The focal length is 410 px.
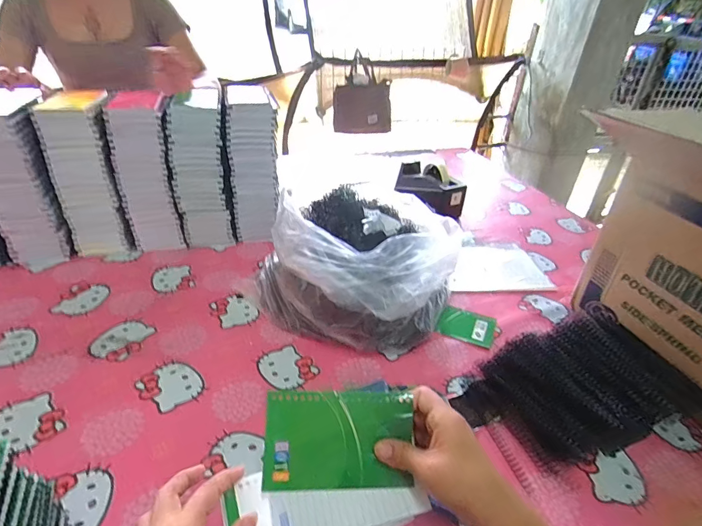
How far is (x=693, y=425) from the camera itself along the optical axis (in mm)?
539

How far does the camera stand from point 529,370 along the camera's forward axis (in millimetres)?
562

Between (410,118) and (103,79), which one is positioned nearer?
(103,79)

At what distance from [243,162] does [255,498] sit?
0.609 metres

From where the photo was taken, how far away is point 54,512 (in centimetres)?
34.4

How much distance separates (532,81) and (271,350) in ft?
7.170

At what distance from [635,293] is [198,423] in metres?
0.649

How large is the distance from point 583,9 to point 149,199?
2.139 meters

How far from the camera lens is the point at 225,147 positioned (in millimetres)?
765

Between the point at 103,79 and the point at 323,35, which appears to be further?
the point at 323,35

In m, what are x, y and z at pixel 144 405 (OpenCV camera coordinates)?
(-0.267, 0.185, 0.529)

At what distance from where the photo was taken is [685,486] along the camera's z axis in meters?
0.466

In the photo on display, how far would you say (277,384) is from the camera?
1.868 ft

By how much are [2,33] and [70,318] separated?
87.6 cm

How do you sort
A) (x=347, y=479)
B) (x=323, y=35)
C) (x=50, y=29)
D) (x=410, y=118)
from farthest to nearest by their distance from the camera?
(x=410, y=118) → (x=323, y=35) → (x=50, y=29) → (x=347, y=479)

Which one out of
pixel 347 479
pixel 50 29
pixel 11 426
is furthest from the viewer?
pixel 50 29

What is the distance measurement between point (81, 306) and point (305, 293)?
1.266 ft

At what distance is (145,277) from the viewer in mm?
756

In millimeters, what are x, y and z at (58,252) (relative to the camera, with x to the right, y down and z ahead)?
(-546, -18, 767)

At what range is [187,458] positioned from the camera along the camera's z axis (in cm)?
47.3

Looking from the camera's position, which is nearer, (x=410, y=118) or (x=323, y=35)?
(x=323, y=35)

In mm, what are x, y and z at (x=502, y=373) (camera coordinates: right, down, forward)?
(217, 159, 578)

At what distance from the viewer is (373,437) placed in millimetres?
360
